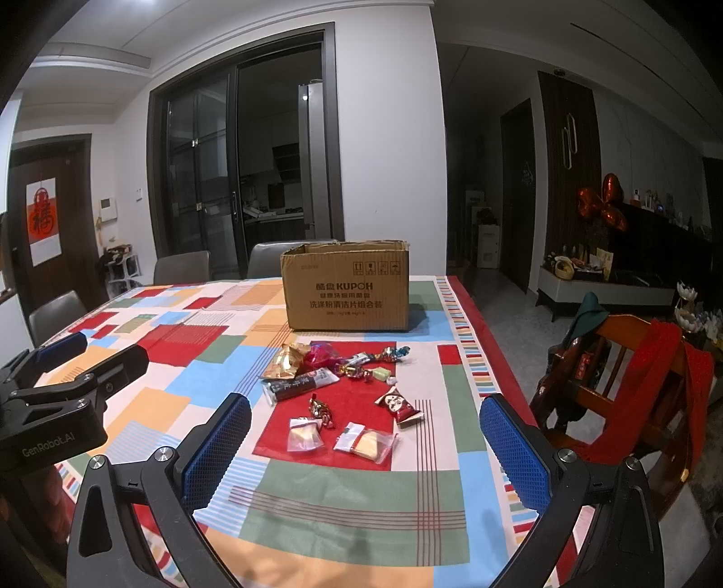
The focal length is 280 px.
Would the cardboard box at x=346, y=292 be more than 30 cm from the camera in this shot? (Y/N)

Y.

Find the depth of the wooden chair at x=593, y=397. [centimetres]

41.8

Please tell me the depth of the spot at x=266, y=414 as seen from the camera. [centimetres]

33.4

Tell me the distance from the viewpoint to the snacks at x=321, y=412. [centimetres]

32.2

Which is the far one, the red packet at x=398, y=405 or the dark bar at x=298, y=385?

dark bar

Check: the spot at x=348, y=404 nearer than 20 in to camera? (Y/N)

Y.

